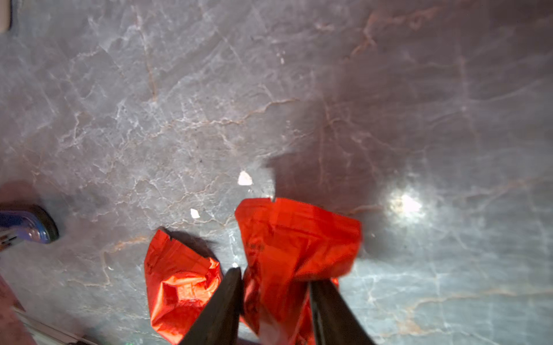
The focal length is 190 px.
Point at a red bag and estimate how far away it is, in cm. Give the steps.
Position in the image: (302, 242)
Endpoints: (244, 272), (350, 269)
Size in the image = √((350 - 244)² + (272 - 269)²) = 106 px
True size ≈ 4.2 cm
Depth = focal length · true size / size in the image = 190 · 4.2 / 106 = 7.5 cm
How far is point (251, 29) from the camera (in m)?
0.084
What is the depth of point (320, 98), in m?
0.084
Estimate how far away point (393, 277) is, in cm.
10.0
